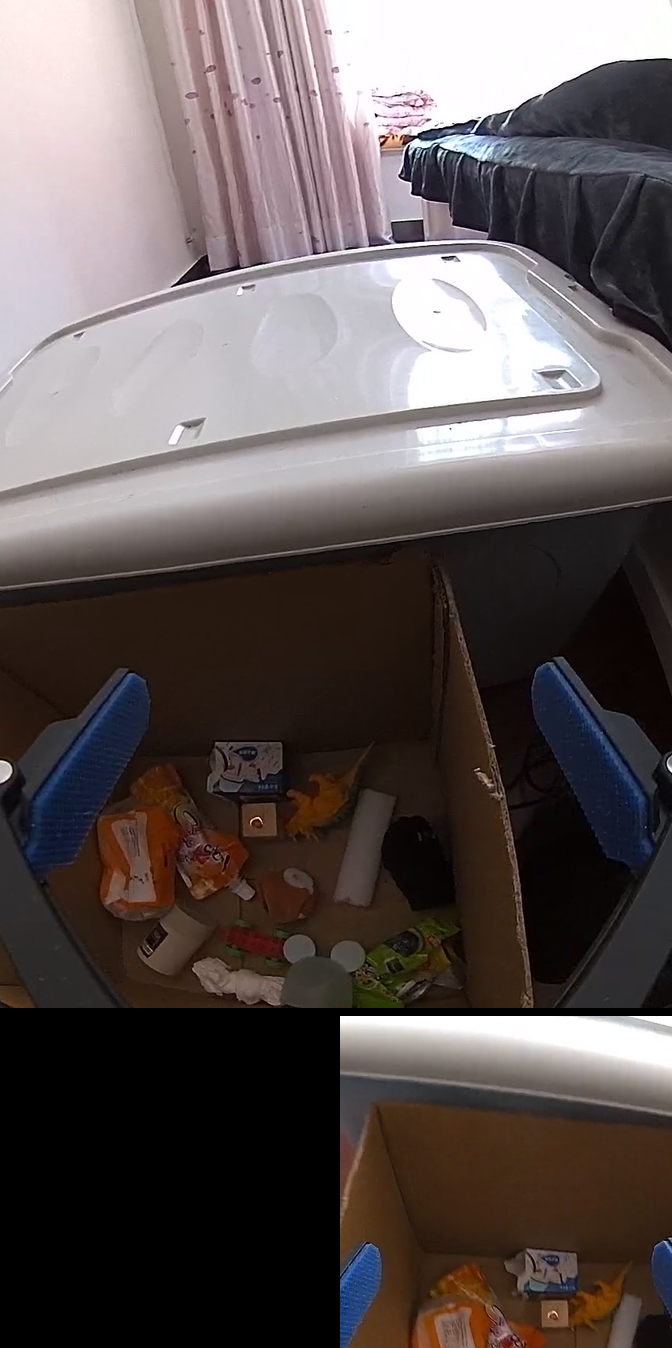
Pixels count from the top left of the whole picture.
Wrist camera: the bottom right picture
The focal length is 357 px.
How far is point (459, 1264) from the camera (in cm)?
45.3
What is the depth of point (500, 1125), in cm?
23.6
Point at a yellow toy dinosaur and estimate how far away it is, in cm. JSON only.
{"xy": [601, 1300], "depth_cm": 42.3}
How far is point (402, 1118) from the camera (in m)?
0.23
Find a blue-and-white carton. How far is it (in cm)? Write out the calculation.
Pixel: (548, 1270)
Opposite edges: (510, 1273), (578, 1273)
Apparent span = 578 - 510 = 68 px
Physical span ~ 8.8 cm
Depth = focal length * physical span / apparent span = 357 * 8.8 / 68 = 46.2 cm
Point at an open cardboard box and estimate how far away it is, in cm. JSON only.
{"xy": [573, 1177], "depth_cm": 28.8}
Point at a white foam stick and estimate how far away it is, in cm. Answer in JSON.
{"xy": [623, 1336], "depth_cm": 41.3}
